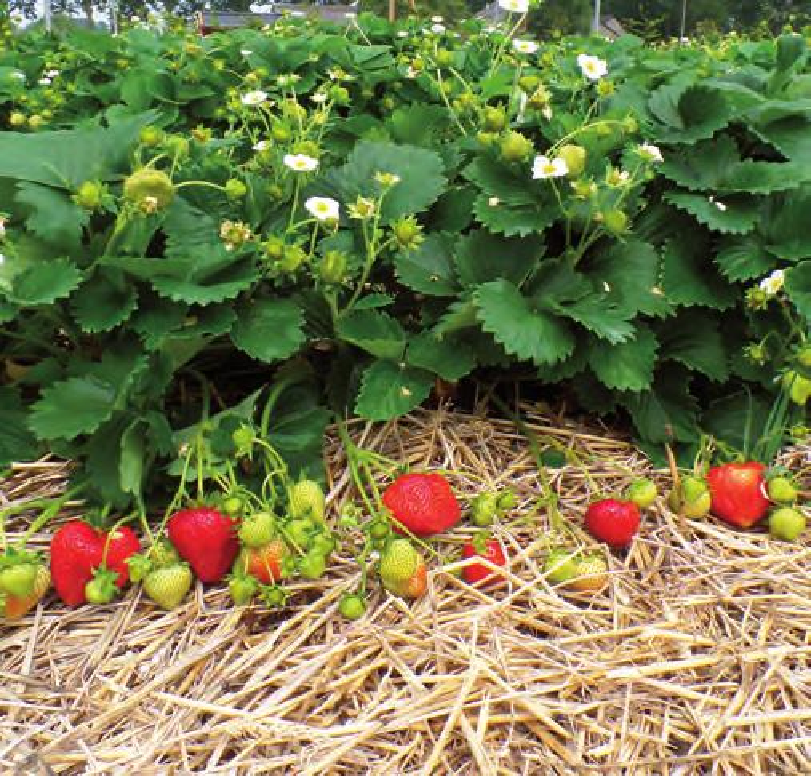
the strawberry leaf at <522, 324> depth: 0.77 m.
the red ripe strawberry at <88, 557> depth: 0.72 m.
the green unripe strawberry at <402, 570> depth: 0.71 m.
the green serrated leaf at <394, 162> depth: 0.84 m.
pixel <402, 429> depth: 0.85 m.
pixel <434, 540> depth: 0.77 m.
